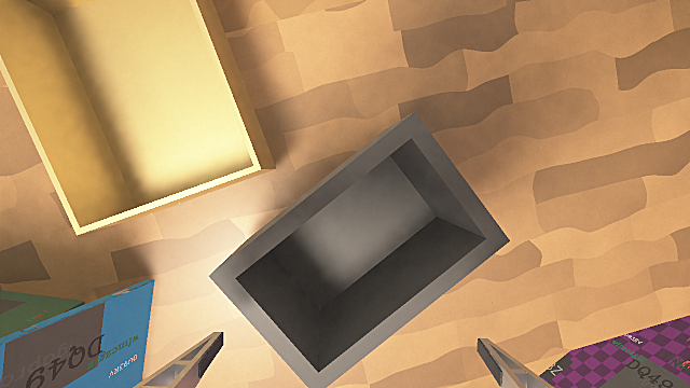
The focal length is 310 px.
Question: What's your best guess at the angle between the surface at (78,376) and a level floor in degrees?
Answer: 76 deg

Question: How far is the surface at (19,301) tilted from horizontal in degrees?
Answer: 90 deg

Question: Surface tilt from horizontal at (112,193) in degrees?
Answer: 90 deg

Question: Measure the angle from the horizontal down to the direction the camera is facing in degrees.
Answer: 84 deg

